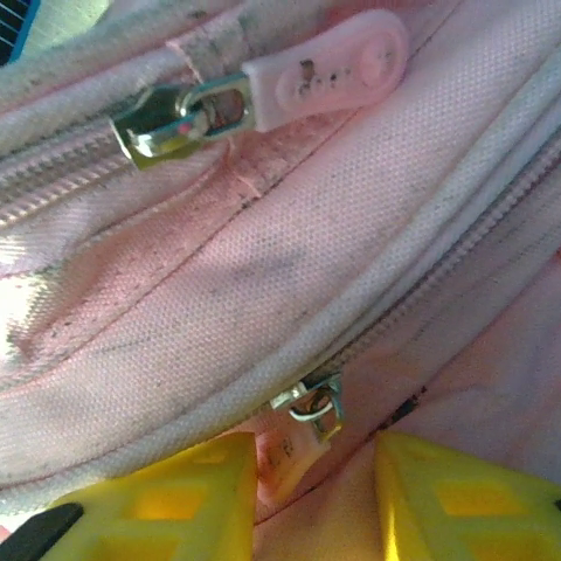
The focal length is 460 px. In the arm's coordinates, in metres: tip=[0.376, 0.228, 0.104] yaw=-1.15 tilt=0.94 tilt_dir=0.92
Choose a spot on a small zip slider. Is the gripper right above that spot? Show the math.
Small zip slider: pixel (314, 403)
Where the gripper would land: (314, 455)
Offset right in the picture ~ 0.005 m
Offset up in the picture ~ 0.009 m
Picture right, in the arm's axes = (cos(yaw), sin(yaw)) = (cos(-1.15), sin(-1.15)) = (0.408, -0.913)
Picture up, in the arm's axes = (-sin(yaw), cos(yaw)) = (0.913, 0.408)
Move = offset right * picture right + offset up * picture up = 0.005 * (0.408, -0.913) + 0.009 * (0.913, 0.408) = (0.010, -0.001) m
Target = tip + move = (0.376, 0.228) + (0.010, -0.001) = (0.386, 0.227) m
Distance to move = sqrt(0.010**2 + (-0.001)**2) = 0.010 m
Lined up (within 0.02 m)? 0.010 < 0.02, so yes
